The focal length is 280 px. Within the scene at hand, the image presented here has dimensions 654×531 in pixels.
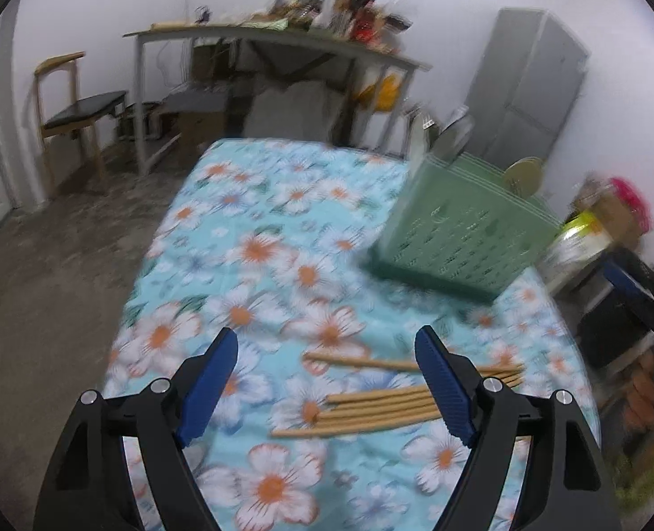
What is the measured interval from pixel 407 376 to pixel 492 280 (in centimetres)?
16.5

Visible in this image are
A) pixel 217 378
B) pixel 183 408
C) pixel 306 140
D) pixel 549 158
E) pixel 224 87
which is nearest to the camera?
pixel 183 408

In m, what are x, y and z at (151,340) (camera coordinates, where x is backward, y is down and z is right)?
(-0.177, 0.059, -0.137)

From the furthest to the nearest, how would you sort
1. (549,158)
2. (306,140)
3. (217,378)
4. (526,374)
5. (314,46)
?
(549,158)
(306,140)
(314,46)
(526,374)
(217,378)

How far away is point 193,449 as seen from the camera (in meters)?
0.135

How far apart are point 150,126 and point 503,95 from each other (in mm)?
2381

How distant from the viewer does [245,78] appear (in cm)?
145.8

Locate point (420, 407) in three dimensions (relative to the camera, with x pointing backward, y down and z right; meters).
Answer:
(-0.193, 0.116, 0.076)

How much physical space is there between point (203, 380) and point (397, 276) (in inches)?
9.66

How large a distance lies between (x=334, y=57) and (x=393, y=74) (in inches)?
18.68

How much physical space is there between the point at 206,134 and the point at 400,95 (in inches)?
34.57

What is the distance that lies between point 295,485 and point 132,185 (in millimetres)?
1365

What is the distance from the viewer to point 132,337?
7.05 inches

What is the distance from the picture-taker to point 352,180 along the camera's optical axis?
0.402m

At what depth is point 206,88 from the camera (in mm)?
998

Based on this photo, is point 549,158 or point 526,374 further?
point 549,158

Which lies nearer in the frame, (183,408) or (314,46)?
(183,408)

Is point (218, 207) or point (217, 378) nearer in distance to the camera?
point (217, 378)

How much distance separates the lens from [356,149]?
5.152 ft

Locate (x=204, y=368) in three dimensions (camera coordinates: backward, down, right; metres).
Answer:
(-0.080, 0.034, -0.040)

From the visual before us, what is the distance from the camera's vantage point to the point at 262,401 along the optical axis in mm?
172

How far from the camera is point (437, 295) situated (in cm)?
29.2

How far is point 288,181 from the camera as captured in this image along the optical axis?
35.5cm
